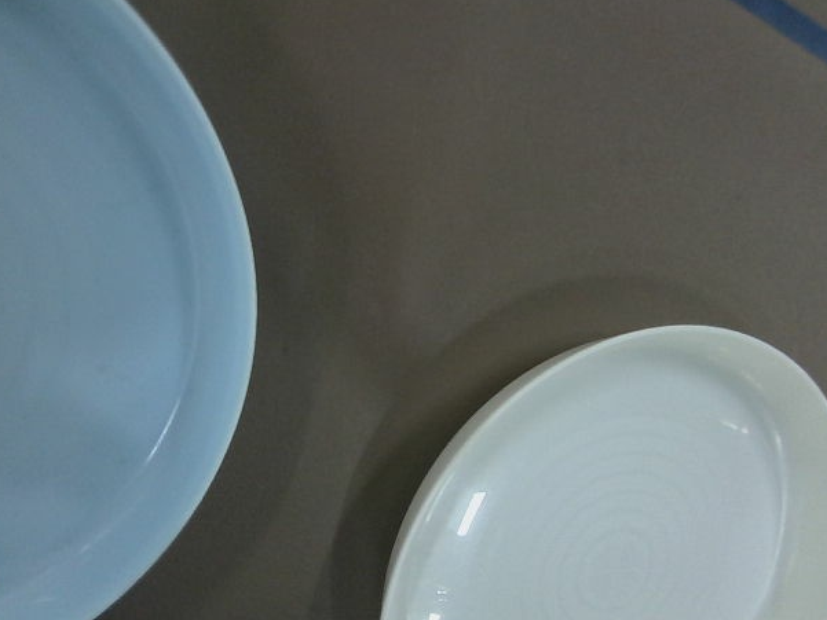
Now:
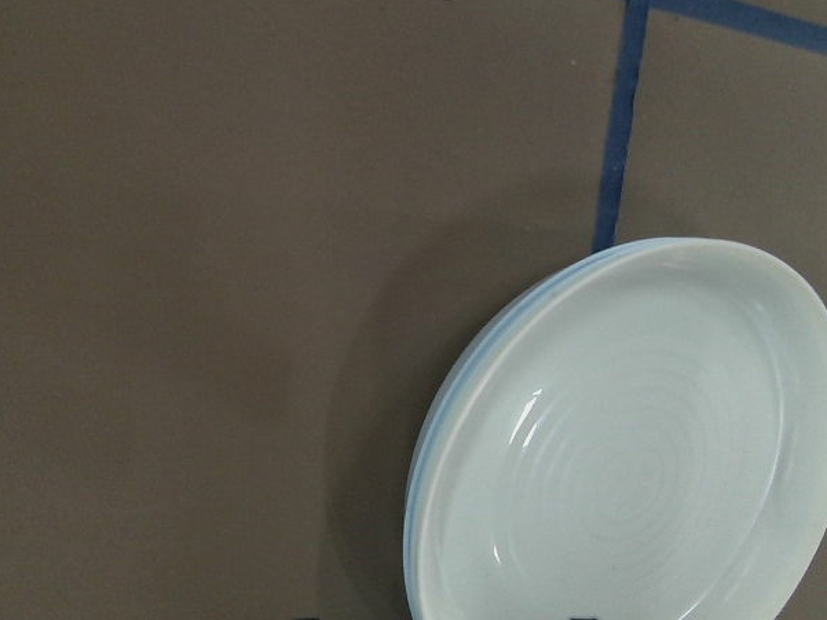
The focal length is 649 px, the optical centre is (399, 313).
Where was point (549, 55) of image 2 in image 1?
out of view
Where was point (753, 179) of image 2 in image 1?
out of view
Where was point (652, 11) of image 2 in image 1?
out of view
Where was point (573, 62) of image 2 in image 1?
out of view
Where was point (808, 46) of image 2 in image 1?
out of view
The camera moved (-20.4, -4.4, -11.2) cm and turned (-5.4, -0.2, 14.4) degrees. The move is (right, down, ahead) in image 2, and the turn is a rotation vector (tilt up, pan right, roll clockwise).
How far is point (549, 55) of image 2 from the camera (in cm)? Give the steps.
In image 1: out of view, so can't triangulate
Depth ≈ 21.1 cm
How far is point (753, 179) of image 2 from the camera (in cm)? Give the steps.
In image 1: out of view, so can't triangulate
Depth ≈ 25.2 cm
